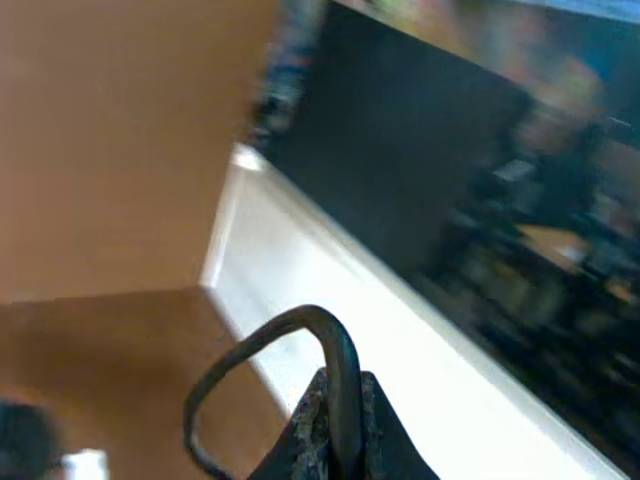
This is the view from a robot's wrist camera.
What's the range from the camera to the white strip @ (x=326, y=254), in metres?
0.802 metres
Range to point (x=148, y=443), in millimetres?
763 millimetres
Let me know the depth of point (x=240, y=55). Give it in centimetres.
89.2 centimetres
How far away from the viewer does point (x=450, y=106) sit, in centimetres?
110.1 centimetres
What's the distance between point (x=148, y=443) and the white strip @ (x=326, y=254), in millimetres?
447 millimetres
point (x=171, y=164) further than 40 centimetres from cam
Yes
